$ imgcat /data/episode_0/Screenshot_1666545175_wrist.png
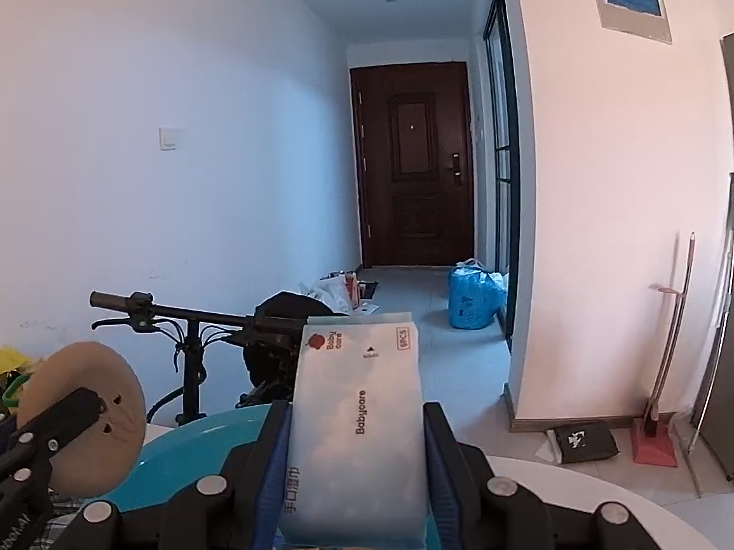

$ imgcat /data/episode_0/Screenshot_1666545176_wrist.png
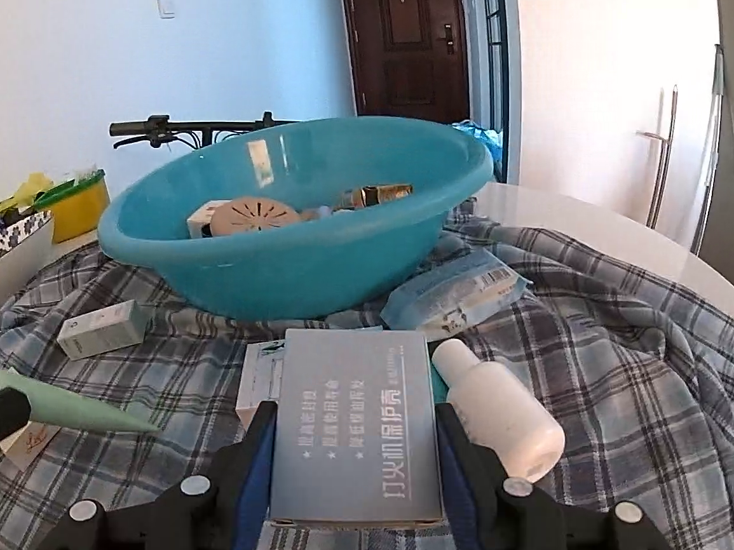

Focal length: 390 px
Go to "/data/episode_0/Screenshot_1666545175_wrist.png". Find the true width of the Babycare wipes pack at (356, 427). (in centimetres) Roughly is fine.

4 cm

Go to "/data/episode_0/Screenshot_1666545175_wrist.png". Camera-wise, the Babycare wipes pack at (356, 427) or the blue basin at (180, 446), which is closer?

The Babycare wipes pack

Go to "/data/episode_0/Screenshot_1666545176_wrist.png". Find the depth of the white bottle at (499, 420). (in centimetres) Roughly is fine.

16 cm

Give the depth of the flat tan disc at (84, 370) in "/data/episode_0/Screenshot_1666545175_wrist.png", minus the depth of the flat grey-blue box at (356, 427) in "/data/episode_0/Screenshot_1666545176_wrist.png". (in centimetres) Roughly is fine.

5 cm

